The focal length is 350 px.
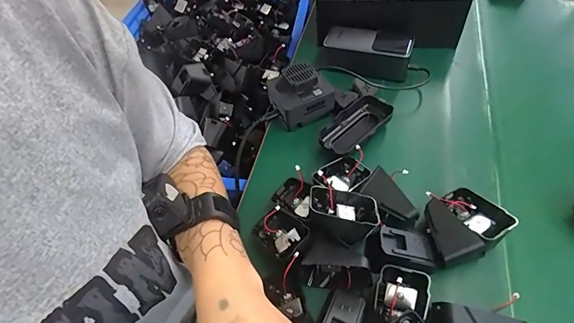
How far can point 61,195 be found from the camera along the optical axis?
0.192 m

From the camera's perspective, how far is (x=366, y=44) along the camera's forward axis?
1.719 ft

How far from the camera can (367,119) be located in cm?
50.1

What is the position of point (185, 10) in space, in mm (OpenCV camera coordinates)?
(-224, -332, 770)

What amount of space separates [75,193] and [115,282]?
64 mm

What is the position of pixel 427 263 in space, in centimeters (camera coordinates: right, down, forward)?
(14.2, 10.3, 35.3)

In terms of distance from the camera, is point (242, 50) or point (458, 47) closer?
point (458, 47)

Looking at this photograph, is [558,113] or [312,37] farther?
[558,113]

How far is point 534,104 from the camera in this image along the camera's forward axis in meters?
1.147

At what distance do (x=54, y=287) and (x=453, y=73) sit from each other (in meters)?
0.575

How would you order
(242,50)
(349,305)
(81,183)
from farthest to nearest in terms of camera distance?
1. (242,50)
2. (349,305)
3. (81,183)

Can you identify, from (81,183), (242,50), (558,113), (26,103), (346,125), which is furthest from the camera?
(558,113)

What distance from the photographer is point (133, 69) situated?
0.843ft

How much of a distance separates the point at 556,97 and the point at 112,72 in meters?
1.284

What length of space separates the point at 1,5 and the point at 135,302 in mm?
193

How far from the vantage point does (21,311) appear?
0.583 ft

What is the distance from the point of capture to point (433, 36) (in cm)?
56.7

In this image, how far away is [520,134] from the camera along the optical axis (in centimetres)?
122.5

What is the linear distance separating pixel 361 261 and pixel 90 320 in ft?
0.734

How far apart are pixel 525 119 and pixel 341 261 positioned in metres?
1.179

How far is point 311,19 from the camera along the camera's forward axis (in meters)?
0.578

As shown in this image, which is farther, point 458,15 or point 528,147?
point 528,147

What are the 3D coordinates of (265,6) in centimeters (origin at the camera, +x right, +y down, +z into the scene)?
(-5.1, -36.2, 81.8)
